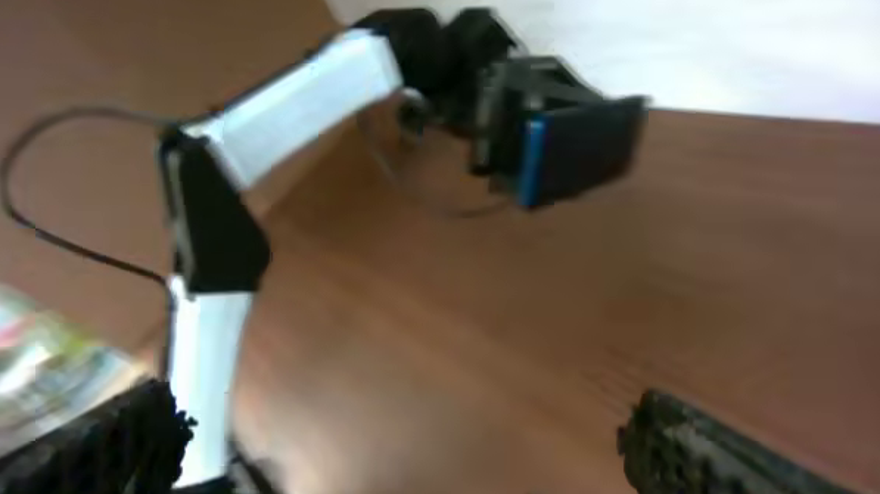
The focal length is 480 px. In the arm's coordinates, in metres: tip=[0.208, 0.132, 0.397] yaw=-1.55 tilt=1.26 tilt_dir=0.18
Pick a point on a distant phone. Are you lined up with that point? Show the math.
Distant phone: at (534, 158)
Spot straight below the gripper: below the image
Error right in the image ≈ 0.033 m
Error up in the image ≈ 0.236 m
Image right, in the arm's axes = (cos(yaw), sin(yaw)) = (cos(-1.55), sin(-1.55)) = (0.021, -1.000)
Image up, in the arm's axes = (-sin(yaw), cos(yaw)) = (1.000, 0.021)
Move = error right × image right + error up × image up = 0.033 × (0.021, -1.000) + 0.236 × (1.000, 0.021) = (0.237, -0.028) m
New position = tip + move = (0.208, 0.132) + (0.237, -0.028) = (0.445, 0.104) m
Length of the move = √(0.237² + (-0.028)²) = 0.239 m
Lined up (within 0.02 m)? 0.239 ≥ 0.02, so no
